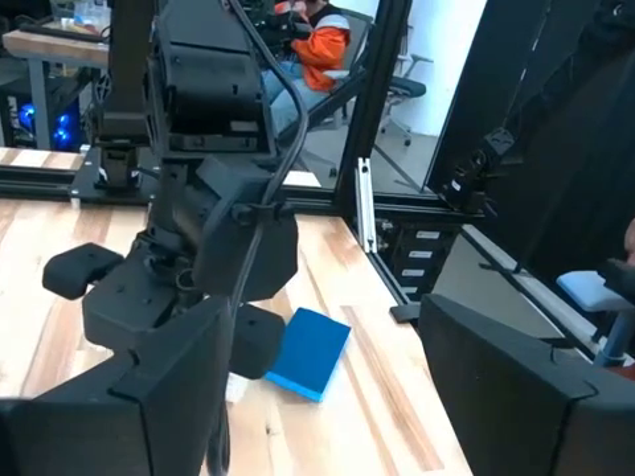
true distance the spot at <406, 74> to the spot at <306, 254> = 3.543 metres
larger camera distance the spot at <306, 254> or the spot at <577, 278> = The spot at <577, 278>
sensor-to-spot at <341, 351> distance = 0.435 metres
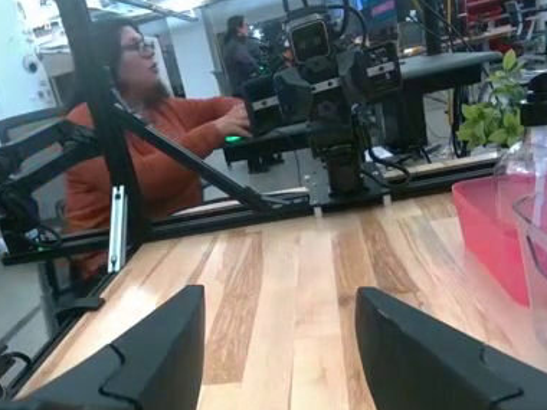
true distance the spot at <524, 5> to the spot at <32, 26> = 3.918 metres
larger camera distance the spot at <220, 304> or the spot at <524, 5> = The spot at <524, 5>
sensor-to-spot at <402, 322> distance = 0.086 metres
